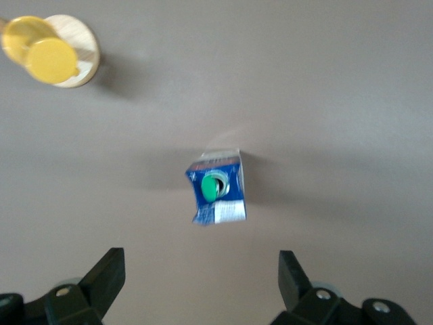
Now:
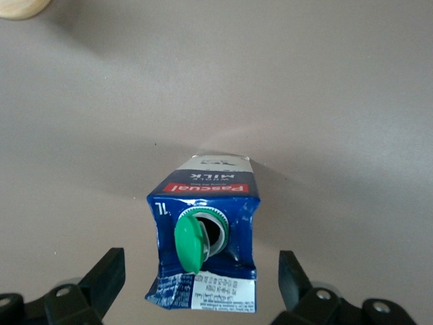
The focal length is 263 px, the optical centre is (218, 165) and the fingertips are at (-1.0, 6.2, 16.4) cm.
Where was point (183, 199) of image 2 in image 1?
[202, 172]
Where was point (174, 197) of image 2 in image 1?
[198, 171]
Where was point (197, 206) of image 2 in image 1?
[210, 173]
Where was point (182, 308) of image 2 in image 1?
[211, 222]
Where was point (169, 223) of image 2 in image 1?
[197, 184]
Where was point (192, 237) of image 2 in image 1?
[210, 184]
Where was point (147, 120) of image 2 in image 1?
[168, 136]
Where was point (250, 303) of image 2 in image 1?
[242, 213]
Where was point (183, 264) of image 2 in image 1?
[207, 199]
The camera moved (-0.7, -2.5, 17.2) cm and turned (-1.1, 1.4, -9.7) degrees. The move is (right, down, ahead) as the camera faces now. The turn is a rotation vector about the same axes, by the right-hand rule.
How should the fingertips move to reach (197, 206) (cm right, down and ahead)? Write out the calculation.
Match in image 1: (210, 173)
Lens distortion: small
With the camera's turn undone = (210, 173) rotated by (1.1, -1.4, 9.7) degrees = (203, 166)
Shift in y = 166 - 206 = -40 px
Pixels from centre = 166 - 165 = 1 px
Depth = (focal length * move down - pixels from centre * move ahead) / shift = (263 * (-2.5) - 1 * 17.2) / (-40) = (-657.5 - 17.2) / (-40) = -674.7 / (-40) = 16.9 cm
Right of the camera = (x - centre x) * depth / focal length = (197 - 218) * 16.9 / 263 = -1.3 cm
Down from the camera = (y - centre y) * depth / focal length = (206 - 165) * 16.9 / 263 = 2.6 cm
From the fingertips = (right, down, depth) - fingertips = (-1.3, 2.6, 16.9) - (-1.0, 6.2, 16.4) = (-0.3, -3.6, 0.5) cm
If I closed now, would that point be between the fingertips? no
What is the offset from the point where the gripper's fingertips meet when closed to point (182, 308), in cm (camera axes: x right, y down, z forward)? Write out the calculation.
Match in image 1: (211, 222)
Lens distortion: small
With the camera's turn undone = (211, 222) rotated by (1.1, -1.4, 9.7) degrees = (196, 214)
Shift in y = 214 - 308 = -94 px
Pixels from centre = 214 - 165 = 49 px
Depth = (focal length * move down - pixels from centre * move ahead) / shift = (263 * (-2.5) - 49 * 17.2) / (-94) = (-657.5 - 842.8) / (-94) = -1500.3 / (-94) = 16.0 cm
Right of the camera = (x - centre x) * depth / focal length = (182 - 218) * 16.0 / 263 = -2.2 cm
Down from the camera = (y - centre y) * depth / focal length = (308 - 165) * 16.0 / 263 = 8.7 cm
From the fingertips = (right, down, depth) - fingertips = (-2.2, 8.7, 16.0) - (-1.0, 6.2, 16.4) = (-1.2, 2.5, -0.4) cm
If I closed now, would that point be between the fingertips? no
